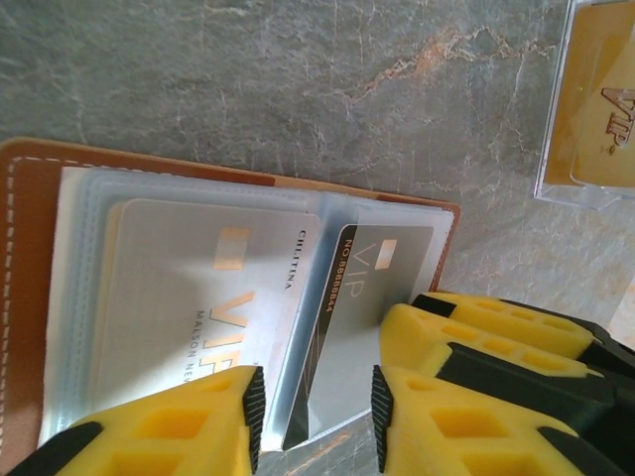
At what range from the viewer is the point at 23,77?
2.69 inches

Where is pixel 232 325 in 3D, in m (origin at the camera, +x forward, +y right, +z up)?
(0.106, -0.022, -0.024)

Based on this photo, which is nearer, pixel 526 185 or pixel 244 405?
pixel 244 405

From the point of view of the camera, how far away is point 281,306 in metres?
0.114

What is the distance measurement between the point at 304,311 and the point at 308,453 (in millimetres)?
89

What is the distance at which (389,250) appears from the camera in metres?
0.136

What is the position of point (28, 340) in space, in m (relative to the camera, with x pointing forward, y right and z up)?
(0.082, -0.061, -0.022)

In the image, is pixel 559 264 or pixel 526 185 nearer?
pixel 526 185

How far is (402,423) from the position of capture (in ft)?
0.215

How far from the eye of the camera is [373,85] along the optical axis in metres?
0.118

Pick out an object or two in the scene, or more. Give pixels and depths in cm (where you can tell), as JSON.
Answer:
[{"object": "clear case", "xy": [595, 109]}, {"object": "dark card", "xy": [372, 288], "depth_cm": 13.8}, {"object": "silver card", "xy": [189, 297], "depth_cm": 9.4}]

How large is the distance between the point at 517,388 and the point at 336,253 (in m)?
0.059

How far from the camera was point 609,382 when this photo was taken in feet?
0.336

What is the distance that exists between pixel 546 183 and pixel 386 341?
14.9 cm

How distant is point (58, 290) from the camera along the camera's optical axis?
8.2 cm

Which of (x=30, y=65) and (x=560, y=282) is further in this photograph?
(x=560, y=282)

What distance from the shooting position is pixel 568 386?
9.6cm

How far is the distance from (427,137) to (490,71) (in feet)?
0.135
